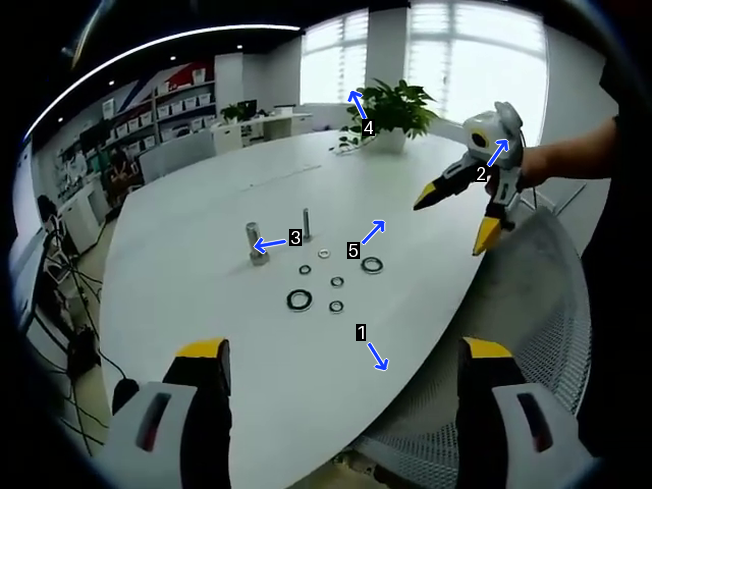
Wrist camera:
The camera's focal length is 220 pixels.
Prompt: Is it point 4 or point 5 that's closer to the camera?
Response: Point 5.

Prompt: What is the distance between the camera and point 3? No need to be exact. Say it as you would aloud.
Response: Thirty-one centimetres.

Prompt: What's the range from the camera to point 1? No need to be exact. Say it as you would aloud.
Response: Twenty-one centimetres.

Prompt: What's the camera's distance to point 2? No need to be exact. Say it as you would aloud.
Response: Seventeen centimetres.

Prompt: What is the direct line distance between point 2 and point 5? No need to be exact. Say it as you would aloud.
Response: Twenty-nine centimetres.

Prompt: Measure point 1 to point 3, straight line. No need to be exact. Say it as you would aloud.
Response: Twenty-four centimetres.

